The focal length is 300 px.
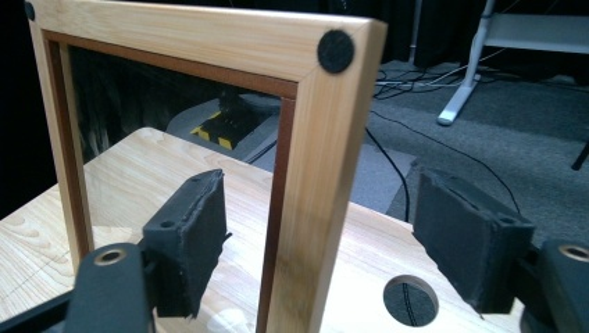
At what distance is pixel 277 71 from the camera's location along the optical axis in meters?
0.090

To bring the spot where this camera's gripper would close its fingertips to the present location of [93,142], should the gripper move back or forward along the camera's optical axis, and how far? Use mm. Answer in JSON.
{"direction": "forward", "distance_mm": 87}

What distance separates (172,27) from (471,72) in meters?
1.825

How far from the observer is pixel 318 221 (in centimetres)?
9.4

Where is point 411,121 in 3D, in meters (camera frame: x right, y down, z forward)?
(0.601, -0.230, 1.539)

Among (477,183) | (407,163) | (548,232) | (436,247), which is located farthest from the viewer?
(407,163)

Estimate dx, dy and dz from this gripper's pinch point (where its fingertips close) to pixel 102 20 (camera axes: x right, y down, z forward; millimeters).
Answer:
(-93, -71, 19)

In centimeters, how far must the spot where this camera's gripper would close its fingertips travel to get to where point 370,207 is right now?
112.7

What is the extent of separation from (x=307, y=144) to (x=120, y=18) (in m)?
0.089

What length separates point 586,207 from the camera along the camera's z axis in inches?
41.40

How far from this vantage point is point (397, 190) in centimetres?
122.8

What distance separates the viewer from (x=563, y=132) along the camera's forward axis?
4.377ft

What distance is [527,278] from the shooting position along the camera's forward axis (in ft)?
0.210

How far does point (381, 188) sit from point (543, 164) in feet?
2.168

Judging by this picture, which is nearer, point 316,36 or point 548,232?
point 316,36

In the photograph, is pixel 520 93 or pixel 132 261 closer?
pixel 132 261

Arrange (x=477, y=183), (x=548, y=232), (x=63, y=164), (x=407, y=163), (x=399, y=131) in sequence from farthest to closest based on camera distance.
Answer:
(x=399, y=131), (x=407, y=163), (x=477, y=183), (x=548, y=232), (x=63, y=164)

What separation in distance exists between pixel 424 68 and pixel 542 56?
1.880 feet

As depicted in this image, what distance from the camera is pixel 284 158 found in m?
0.096

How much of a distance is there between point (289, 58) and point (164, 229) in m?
0.056

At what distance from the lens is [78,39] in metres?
0.161

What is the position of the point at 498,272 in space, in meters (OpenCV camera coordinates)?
(0.047, 0.024, 0.069)

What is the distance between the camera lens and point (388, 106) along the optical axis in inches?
65.67

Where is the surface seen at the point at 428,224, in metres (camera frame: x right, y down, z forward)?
(0.041, 0.017, 0.091)

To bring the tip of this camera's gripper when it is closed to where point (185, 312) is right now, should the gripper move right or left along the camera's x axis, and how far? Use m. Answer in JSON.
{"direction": "left", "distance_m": 0.034}

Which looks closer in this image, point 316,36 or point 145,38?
point 316,36

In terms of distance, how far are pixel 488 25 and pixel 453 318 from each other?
5.260 feet
